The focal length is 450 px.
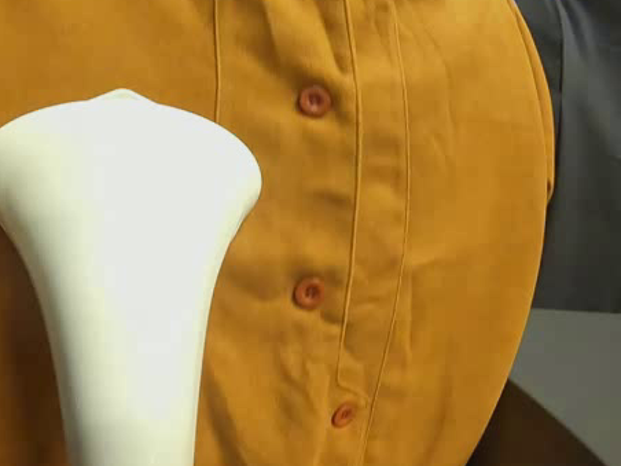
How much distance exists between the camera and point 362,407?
0.223 meters

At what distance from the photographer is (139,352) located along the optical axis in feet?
0.323

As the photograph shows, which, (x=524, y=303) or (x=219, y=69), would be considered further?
(x=524, y=303)

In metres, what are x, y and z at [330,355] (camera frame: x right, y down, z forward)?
(0.012, 0.065, 0.208)

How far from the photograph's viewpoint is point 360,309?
0.698ft

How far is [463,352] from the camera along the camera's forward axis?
0.247 metres

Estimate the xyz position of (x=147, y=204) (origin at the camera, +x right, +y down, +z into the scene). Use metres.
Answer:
(-0.042, -0.009, 0.113)

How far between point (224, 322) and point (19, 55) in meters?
0.149

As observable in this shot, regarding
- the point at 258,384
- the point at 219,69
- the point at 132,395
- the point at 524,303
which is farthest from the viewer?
the point at 524,303

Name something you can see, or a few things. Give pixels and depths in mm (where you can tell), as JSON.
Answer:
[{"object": "buttoned jacket", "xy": [286, 194], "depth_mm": 189}, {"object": "grey bench", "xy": [607, 400]}, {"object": "garment steamer", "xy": [120, 331], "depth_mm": 98}]

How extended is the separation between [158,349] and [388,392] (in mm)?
165

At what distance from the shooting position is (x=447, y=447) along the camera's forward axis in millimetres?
252

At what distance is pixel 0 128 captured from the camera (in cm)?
12.4

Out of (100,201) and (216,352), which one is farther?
(216,352)

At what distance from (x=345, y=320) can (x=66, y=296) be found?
137 millimetres

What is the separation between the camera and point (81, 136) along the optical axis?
0.376ft

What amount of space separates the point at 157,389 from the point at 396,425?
183 millimetres

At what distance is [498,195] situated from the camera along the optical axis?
0.247m
